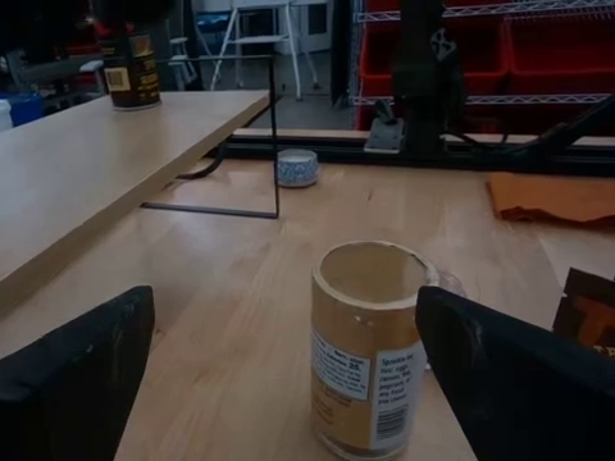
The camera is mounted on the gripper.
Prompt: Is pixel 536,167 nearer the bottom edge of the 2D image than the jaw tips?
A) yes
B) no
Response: B) no

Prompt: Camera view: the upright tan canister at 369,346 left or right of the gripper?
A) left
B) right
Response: B) right

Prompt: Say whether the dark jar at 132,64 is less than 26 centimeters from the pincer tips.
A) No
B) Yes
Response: A) No

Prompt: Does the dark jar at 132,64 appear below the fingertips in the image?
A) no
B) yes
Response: A) no

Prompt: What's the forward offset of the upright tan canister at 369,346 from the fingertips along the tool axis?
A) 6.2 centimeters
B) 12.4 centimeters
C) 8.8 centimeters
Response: A) 6.2 centimeters

